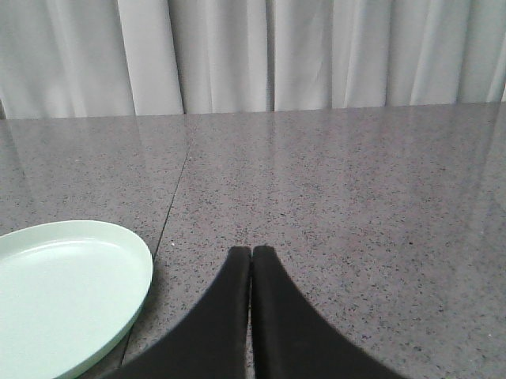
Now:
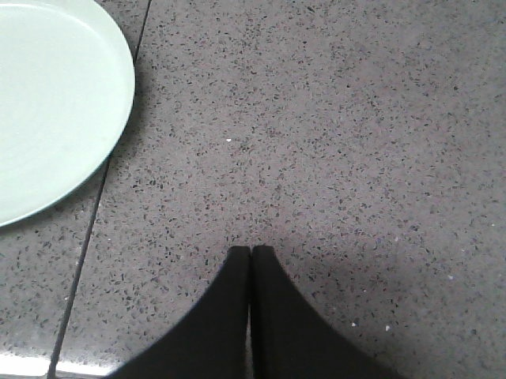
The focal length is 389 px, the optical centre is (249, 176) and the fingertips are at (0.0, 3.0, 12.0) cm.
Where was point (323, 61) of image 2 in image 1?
[300, 242]
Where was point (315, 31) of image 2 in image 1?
[289, 225]
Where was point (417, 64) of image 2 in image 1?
[374, 233]
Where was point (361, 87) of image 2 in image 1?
[335, 253]
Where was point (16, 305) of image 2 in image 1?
out of view
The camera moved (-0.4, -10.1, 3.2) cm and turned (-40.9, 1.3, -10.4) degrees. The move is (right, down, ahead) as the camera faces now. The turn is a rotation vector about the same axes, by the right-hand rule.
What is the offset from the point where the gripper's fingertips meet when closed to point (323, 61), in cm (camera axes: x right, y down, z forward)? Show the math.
In image 1: (300, 242)
Lens distortion: small
With the camera's turn undone = (300, 242) rotated by (40.9, -1.3, 10.4) degrees = (311, -49)
Shift in y = -49 - 61 = -110 px
Pixels from centre = -49 - 176 = -225 px
Depth = (focal length · move down - pixels from centre · move ahead) / shift = (389 · (-10.1) - (-225) · 3.2) / (-110) = (-3928.9 - (-720)) / (-110) = -3208.9 / (-110) = 29.2 cm
Right of the camera = (x - centre x) · depth / focal length = (323 - 249) · 29.2 / 389 = 5.6 cm
Down from the camera = (y - centre y) · depth / focal length = (61 - 176) · 29.2 / 389 = -8.6 cm
From the fingertips = (right, down, depth) - fingertips = (5.6, -8.6, 29.2) - (0.0, 3.0, 12.0) = (5.6, -11.6, 17.2) cm
Between the fingers? no
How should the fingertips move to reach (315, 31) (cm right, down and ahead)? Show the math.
In image 1: (289, 225)
Lens distortion: small
With the camera's turn undone = (289, 225) rotated by (40.9, -1.3, 10.4) degrees = (304, -74)
Shift in y = -74 - 31 = -105 px
Pixels from centre = -74 - 176 = -250 px
Depth = (focal length · move down - pixels from centre · move ahead) / shift = (389 · (-10.1) - (-250) · 3.2) / (-105) = (-3928.9 - (-800)) / (-105) = -3128.9 / (-105) = 29.8 cm
Right of the camera = (x - centre x) · depth / focal length = (315 - 249) · 29.8 / 389 = 5.1 cm
Down from the camera = (y - centre y) · depth / focal length = (31 - 176) · 29.8 / 389 = -11.1 cm
From the fingertips = (right, down, depth) - fingertips = (5.1, -11.1, 29.8) - (0.0, 3.0, 12.0) = (5.1, -14.1, 17.8) cm
Between the fingers? no
